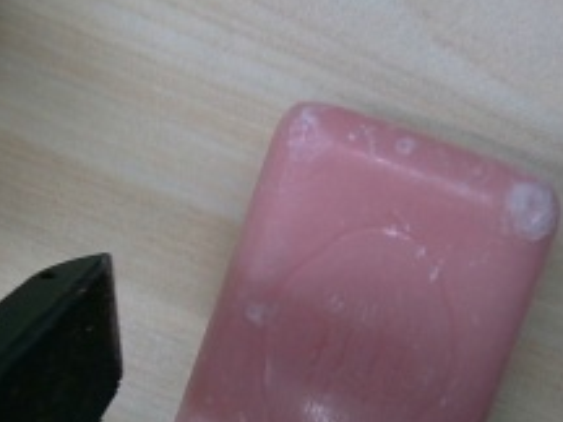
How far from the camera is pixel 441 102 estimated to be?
124mm

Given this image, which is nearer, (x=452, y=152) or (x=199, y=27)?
(x=452, y=152)

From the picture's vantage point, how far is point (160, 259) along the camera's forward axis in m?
0.130

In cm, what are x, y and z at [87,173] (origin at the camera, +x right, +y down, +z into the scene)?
(-4.4, -0.9, 13.3)

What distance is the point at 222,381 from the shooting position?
9.8cm

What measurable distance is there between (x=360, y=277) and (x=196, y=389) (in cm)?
3.5

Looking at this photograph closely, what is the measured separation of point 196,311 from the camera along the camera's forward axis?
12.9cm

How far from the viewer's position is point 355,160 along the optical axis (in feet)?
0.316

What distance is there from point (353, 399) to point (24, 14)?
113 millimetres

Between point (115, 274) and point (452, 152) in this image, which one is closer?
point (452, 152)

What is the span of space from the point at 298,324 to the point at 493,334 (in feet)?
0.108

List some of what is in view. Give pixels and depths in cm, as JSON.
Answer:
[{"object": "pink soap bar", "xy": [360, 329], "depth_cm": 9.5}]

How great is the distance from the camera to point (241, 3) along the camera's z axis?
0.130 metres

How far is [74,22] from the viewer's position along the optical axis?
0.135 meters

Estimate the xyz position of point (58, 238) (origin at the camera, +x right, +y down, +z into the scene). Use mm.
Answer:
(-51, 6, 134)

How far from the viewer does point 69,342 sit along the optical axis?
0.075 metres

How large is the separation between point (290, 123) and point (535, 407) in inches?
3.21
